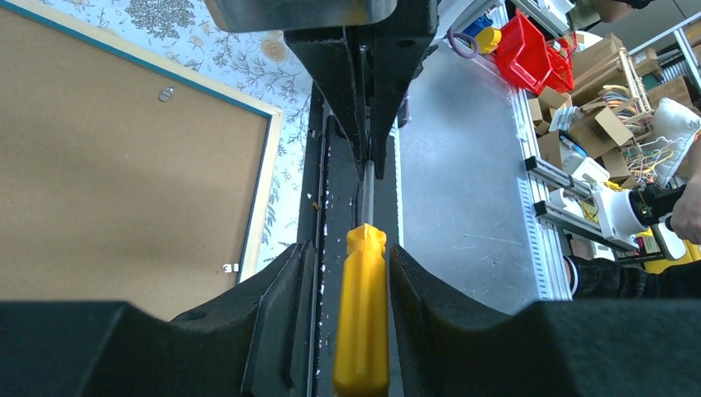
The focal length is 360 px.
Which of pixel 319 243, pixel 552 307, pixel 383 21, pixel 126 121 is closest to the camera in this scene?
pixel 552 307

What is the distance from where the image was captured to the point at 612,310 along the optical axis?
34 mm

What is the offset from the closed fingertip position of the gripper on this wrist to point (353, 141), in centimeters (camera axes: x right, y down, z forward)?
(0.3, -5.1, 4.0)

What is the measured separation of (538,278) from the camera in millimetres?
677

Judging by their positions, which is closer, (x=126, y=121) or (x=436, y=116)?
(x=126, y=121)

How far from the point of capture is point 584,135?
2.592 m

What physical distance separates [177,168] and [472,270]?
45.3 centimetres

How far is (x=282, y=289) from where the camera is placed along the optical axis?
0.093 meters

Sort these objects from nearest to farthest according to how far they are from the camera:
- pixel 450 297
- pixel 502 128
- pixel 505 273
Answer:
pixel 450 297, pixel 505 273, pixel 502 128

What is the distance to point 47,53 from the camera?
32.7cm

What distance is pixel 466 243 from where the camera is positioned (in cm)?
59.0

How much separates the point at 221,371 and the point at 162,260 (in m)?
0.311

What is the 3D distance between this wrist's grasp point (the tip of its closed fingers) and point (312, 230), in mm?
297

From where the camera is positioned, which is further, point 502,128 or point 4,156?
point 502,128

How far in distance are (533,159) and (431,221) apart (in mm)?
389

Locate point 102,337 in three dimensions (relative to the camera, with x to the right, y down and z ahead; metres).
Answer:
(-0.023, 0.012, 0.032)

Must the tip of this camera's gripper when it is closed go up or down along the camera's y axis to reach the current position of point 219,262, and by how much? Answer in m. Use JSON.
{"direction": "down", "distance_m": 0.041}

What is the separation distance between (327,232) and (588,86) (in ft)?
11.867

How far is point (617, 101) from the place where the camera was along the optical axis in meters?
2.812

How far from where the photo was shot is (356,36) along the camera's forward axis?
0.139 m

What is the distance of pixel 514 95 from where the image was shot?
0.898 m

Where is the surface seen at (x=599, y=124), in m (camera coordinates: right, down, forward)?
(1.719, -0.541, 2.441)

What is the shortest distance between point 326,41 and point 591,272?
97.0 centimetres

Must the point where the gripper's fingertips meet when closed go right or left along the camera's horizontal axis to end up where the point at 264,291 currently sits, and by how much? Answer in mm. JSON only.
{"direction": "left", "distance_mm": 20}

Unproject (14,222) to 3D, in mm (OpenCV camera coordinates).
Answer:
(-264, 15, 275)

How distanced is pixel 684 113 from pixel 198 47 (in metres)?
3.305

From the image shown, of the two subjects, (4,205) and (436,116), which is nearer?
(4,205)
